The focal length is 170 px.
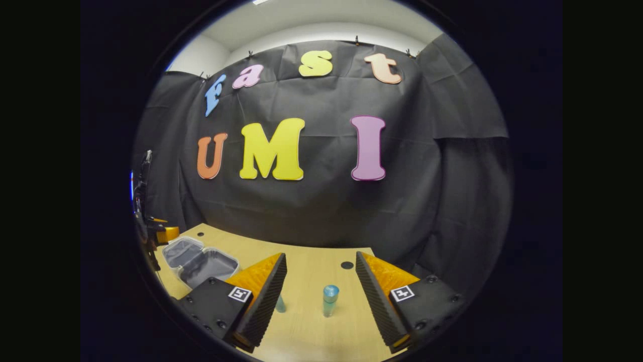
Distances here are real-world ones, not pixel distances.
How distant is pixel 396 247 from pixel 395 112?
803mm

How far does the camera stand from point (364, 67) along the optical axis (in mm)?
665

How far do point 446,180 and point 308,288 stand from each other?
88.5 centimetres

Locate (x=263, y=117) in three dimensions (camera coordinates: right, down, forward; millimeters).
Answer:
(-324, -411, 745)

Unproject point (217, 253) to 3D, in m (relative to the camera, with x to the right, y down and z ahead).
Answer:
(-0.473, 0.354, 0.521)

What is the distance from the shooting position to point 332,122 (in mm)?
690

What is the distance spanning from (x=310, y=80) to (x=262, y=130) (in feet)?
1.385

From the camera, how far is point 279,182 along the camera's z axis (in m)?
0.739

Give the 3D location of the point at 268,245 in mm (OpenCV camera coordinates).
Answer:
(-290, 367, 732)

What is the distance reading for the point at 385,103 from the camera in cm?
66.1

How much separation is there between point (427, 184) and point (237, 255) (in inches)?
40.50

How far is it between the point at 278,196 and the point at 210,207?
563mm

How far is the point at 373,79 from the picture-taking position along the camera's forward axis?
2.188ft

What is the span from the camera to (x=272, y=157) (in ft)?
2.430

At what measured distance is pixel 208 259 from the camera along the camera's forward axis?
47.1 cm

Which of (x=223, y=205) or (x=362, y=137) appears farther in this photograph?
(x=223, y=205)

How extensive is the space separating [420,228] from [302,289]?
0.697 m

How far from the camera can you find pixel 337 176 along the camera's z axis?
2.259 ft

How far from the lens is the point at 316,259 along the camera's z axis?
0.630 meters
